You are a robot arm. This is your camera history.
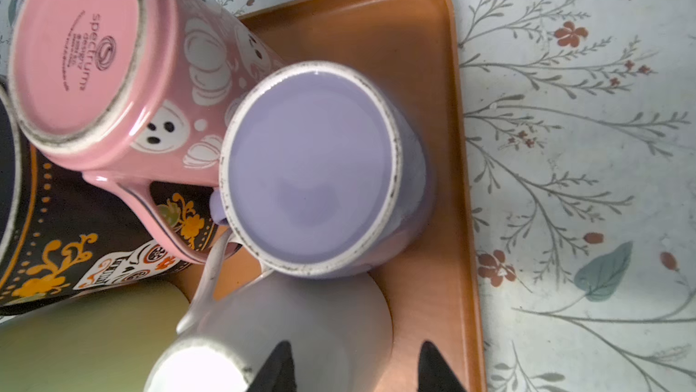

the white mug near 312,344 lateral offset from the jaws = 1.5 cm left
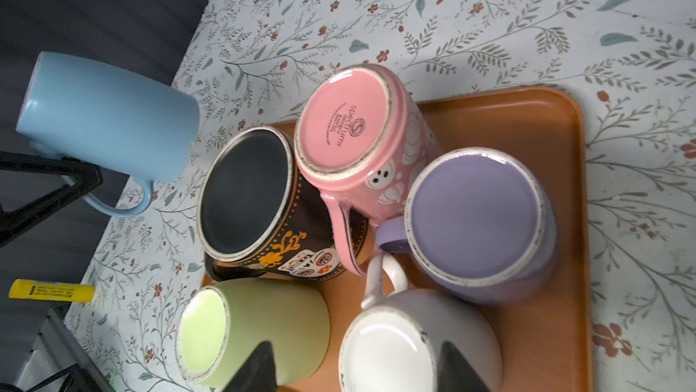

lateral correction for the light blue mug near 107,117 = 18.5 cm left
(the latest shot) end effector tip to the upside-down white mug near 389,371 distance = 6.5 cm
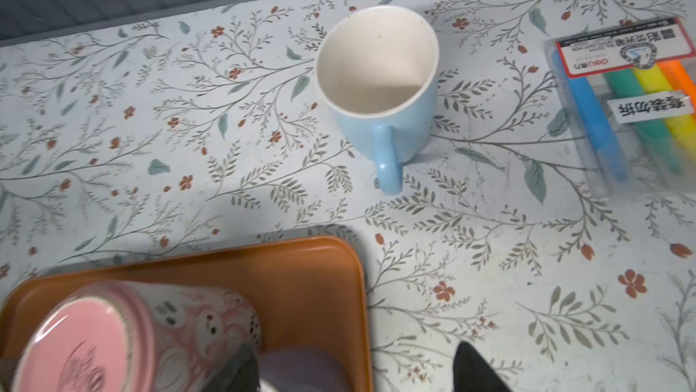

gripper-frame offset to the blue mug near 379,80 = 2.3 cm right, then 4.2 cm up, then 20.7 cm forward
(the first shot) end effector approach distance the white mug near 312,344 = 1.7 cm
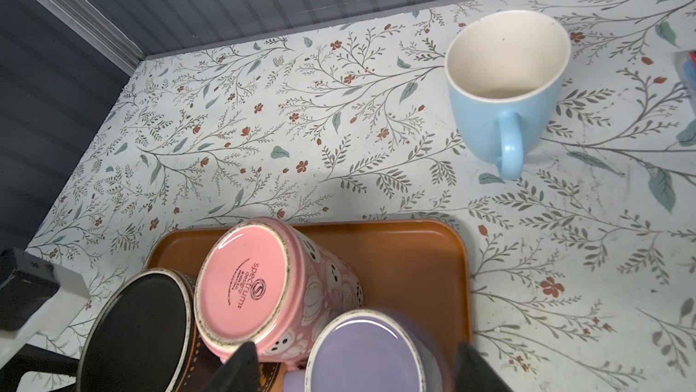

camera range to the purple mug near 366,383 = 17.8 cm
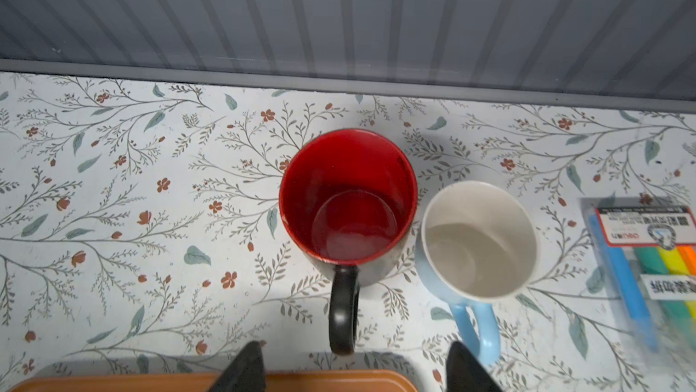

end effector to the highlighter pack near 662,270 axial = 15.6 cm
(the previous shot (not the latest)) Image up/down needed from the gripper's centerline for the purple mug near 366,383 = Down
